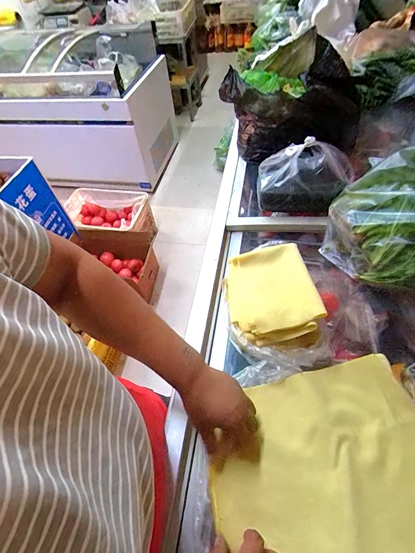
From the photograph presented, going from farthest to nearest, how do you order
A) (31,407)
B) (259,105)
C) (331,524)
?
1. (259,105)
2. (331,524)
3. (31,407)

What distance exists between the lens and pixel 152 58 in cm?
225.4

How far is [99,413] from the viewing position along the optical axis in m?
0.272

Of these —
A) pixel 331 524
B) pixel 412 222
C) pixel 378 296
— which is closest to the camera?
pixel 331 524

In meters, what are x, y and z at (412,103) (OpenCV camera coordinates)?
(0.835, -0.702, 1.124)

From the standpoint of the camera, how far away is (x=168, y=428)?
476mm

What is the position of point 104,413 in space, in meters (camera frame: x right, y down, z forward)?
(-0.103, 0.138, 0.277)

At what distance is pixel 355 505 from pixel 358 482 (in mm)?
29

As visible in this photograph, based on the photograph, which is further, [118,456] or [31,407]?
[118,456]

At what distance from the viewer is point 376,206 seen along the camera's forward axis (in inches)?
22.83

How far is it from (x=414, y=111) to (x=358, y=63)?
31.0 cm

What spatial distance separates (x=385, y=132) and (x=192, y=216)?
1.441m

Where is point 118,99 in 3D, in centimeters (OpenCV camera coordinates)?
(-56.5, -112.6, 176.2)

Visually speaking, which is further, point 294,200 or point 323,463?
point 294,200

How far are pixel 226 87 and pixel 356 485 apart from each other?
3.214 ft

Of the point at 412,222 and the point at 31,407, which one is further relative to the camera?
the point at 412,222

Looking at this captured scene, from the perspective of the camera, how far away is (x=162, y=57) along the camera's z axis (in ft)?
7.529

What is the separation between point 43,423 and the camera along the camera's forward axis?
0.702 feet

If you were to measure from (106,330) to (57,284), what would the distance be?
3.64 inches

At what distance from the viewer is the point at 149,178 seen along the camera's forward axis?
227.8 centimetres

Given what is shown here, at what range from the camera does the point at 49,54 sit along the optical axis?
82.45 inches

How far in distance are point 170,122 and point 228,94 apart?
2.022 metres

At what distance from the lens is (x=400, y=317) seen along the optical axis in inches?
25.50
